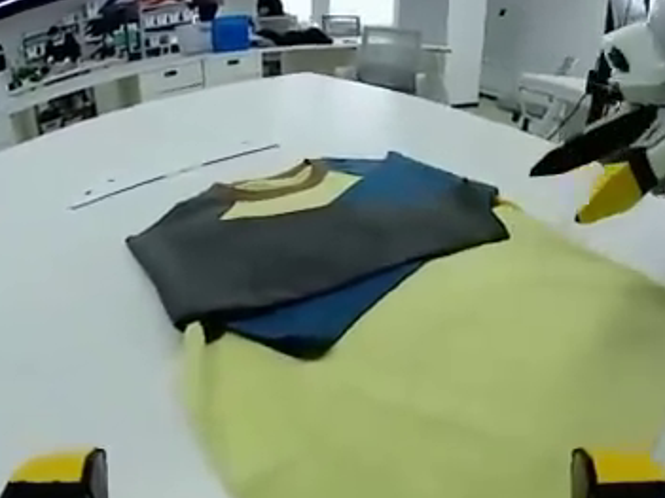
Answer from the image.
Is the point at (105,249) or is the point at (207,491) the farther one from the camera? Reply in plain English. Answer: The point at (105,249).
Is the point at (129,436) or is the point at (413,201) the farther one from the camera? Reply in plain English. Answer: The point at (413,201).
Is the point at (243,373) or is the point at (520,300) the farther one from the camera? Reply in plain English. Answer: The point at (520,300).
Looking at this photo, what's the depth of the point at (478,334)? Reply in plain English. Answer: About 23.9 centimetres from the camera.
How long would a straight line from the point at (105,249) to the point at (207,491) be? Reply in plain English. Answer: Around 25.7 centimetres.
Distance between the point at (129,436) and the point at (413,201) please
Reply in plain English. Answer: 31.8 centimetres or so.
